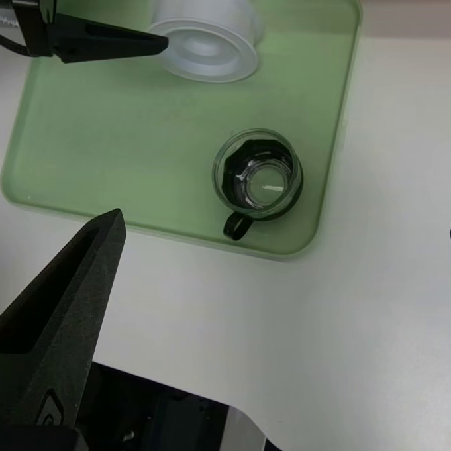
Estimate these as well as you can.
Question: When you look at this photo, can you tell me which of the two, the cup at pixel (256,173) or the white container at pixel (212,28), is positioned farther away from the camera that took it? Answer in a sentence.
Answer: Of the cup at pixel (256,173) and the white container at pixel (212,28), the one sitting further away is the cup.

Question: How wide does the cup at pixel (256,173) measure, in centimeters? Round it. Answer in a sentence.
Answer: The width across the cup at pixel (256,173) works out to 8 centimeters.

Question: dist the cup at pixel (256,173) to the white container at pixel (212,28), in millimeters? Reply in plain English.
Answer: Straight-line distance, the cup at pixel (256,173) to the white container at pixel (212,28): 132 millimeters.

